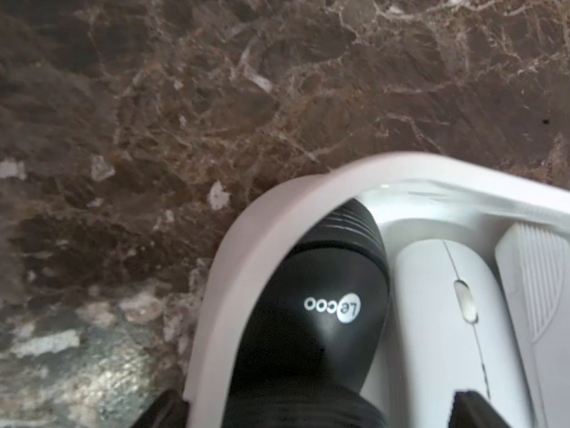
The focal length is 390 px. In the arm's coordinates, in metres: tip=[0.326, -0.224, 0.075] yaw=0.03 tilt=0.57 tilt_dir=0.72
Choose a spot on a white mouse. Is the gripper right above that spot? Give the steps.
White mouse: at (459, 346)
Spot straight below the gripper: (253, 315)
Gap right in the picture ≈ 0.062 m
Gap up in the picture ≈ -0.007 m
Picture right, in the arm's axes = (cos(yaw), sin(yaw)) = (cos(0.03), sin(0.03)) = (1.000, 0.030)
Picture up, in the arm's axes = (-sin(yaw), cos(yaw)) = (-0.030, 1.000)
Move = gap right · picture right + gap up · picture up = 0.062 · (1.000, 0.030) + (-0.007) · (-0.030, 1.000) = (0.062, -0.005) m
Target = tip + move = (0.326, -0.224) + (0.062, -0.005) = (0.388, -0.229) m
Length of the move = √(0.062² + (-0.005)²) = 0.062 m
Lined up (within 0.02 m)? 0.062 ≥ 0.02, so no
